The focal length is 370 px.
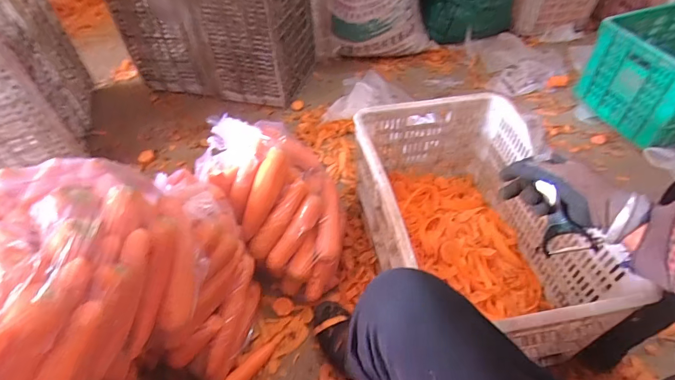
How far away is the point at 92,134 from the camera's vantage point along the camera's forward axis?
1.216 metres

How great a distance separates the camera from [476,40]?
60.94 inches

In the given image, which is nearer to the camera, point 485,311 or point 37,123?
point 485,311

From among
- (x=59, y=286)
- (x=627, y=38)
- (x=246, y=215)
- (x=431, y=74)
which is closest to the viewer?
(x=59, y=286)

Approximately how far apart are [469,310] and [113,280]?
1.264 feet

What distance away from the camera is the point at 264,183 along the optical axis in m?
0.727

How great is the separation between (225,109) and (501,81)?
3.354 feet

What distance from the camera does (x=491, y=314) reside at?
0.735 m

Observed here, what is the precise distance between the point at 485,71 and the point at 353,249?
952 millimetres

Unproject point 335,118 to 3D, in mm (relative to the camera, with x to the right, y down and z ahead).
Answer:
(-5, -228, 1201)

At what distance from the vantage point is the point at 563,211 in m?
0.470

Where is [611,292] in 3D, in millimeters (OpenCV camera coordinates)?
(455, 170, 622)

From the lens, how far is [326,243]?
794 mm

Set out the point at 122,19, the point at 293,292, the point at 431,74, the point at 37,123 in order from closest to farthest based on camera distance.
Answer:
the point at 293,292 → the point at 37,123 → the point at 122,19 → the point at 431,74

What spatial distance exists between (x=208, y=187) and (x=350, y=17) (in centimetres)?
98.0

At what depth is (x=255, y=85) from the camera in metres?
1.264

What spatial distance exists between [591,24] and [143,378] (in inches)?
77.82

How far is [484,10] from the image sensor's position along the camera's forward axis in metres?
1.473

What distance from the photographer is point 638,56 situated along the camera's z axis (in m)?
1.062

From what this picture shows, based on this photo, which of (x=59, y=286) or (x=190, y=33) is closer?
(x=59, y=286)

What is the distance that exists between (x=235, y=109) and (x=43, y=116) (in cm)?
57.8

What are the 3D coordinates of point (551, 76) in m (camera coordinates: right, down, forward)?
(0.779, -0.413, 1.362)
